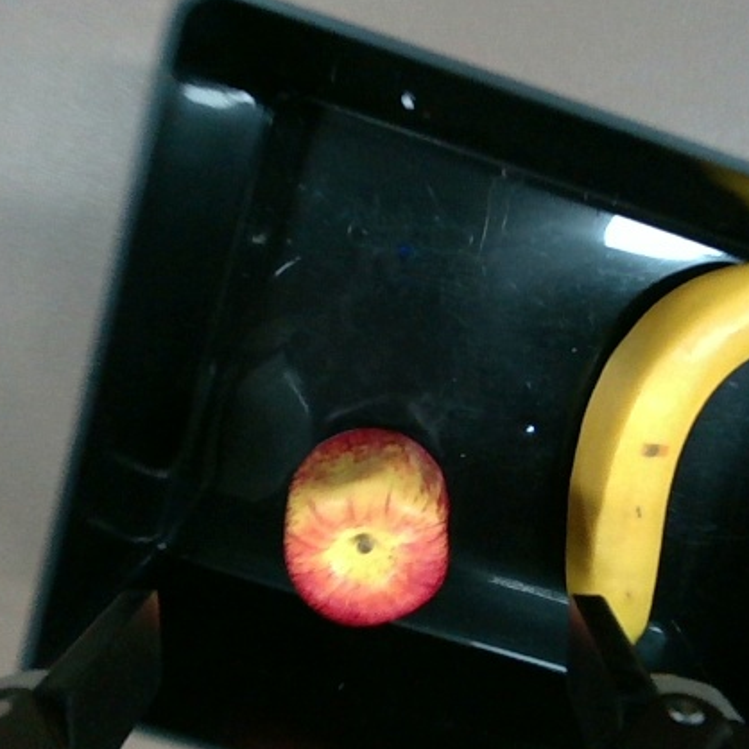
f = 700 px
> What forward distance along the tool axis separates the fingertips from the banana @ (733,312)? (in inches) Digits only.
4.4
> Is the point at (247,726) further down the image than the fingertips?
yes
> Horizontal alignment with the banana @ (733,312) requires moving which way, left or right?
right
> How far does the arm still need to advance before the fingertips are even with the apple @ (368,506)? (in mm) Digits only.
95
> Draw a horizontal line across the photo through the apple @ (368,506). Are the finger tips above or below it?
below
